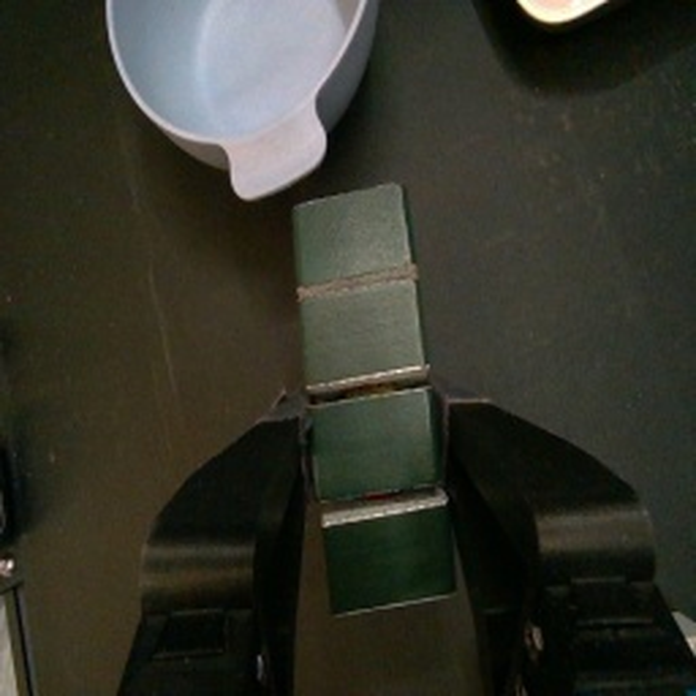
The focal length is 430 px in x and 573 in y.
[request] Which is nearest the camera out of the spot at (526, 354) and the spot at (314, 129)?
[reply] the spot at (314, 129)
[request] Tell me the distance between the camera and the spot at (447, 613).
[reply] approximately 17.5 cm
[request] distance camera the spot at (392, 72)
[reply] approximately 21.0 cm
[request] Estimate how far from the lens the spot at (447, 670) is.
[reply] approximately 17.3 cm
